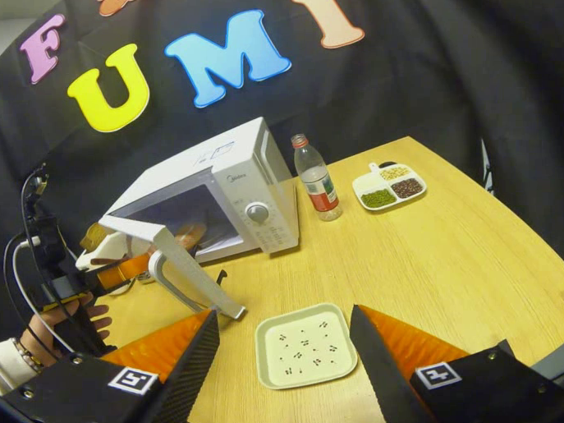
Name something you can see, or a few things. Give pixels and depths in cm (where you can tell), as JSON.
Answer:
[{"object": "pale square plate", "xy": [305, 347], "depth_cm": 34.4}, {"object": "clear plastic bottle", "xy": [317, 178]}, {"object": "white box-shaped microwave oven", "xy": [226, 186], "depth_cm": 45.6}, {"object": "round light-wood table", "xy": [451, 264], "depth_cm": 34.9}]

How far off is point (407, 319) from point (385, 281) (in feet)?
0.292

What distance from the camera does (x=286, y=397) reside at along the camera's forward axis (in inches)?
10.95

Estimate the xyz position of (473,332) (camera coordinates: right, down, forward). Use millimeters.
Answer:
(252, 183, 242)

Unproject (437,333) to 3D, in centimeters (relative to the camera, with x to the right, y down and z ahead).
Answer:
(20.8, 18.7, 27.2)

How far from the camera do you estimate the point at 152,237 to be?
0.972 feet

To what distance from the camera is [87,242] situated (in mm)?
619

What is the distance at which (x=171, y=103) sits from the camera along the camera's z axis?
2.340 ft

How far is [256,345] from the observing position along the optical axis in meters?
0.362

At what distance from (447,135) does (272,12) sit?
0.753 meters

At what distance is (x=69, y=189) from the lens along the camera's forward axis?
801 mm

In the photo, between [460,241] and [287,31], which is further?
[287,31]

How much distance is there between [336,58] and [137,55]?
2.106 ft

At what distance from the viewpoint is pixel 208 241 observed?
625mm

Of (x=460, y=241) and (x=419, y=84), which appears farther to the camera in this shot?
(x=419, y=84)

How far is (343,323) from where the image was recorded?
0.349 metres

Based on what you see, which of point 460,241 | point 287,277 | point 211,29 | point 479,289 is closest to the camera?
point 479,289

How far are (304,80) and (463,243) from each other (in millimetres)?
652
